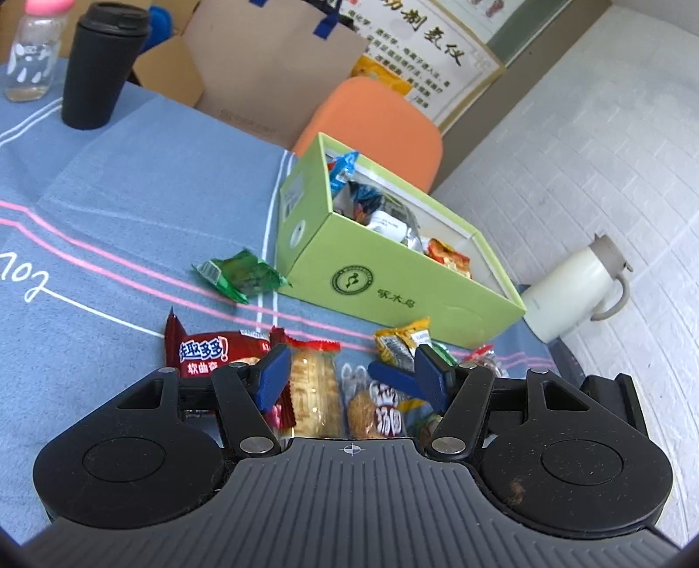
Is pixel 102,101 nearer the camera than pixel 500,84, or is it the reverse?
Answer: pixel 102,101
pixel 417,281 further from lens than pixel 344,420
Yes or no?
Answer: yes
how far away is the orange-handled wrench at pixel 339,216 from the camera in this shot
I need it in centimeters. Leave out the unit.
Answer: no orange-handled wrench in view
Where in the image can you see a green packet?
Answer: 238,275
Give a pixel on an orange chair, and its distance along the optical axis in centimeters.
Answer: 385,127, 71.6 cm
